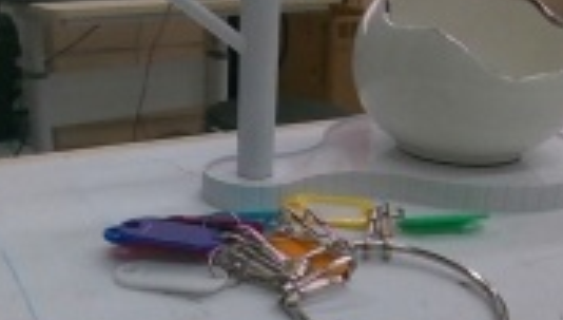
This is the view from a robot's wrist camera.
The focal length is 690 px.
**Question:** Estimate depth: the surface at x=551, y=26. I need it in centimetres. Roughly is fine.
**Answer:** 45 centimetres

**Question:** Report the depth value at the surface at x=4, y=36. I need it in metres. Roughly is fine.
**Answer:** 2.49 metres

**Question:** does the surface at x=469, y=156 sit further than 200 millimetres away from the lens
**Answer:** yes

